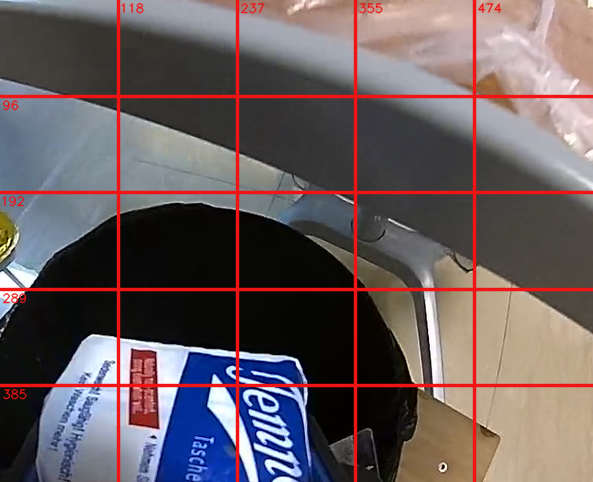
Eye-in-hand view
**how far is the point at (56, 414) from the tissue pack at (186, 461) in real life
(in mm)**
31 mm.

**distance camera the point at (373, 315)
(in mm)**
253 mm.

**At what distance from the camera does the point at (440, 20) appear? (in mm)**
133 mm.

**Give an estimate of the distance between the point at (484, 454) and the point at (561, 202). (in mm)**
459 mm.

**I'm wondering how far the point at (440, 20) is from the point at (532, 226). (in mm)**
73 mm.

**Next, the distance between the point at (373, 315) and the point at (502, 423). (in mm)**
801 mm.

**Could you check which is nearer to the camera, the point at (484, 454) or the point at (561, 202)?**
The point at (561, 202).

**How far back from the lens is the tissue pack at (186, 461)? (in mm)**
88 mm.

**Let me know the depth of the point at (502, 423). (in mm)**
879 mm.

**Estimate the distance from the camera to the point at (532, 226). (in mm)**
94 mm.

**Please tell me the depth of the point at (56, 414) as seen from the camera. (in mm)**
90 mm.

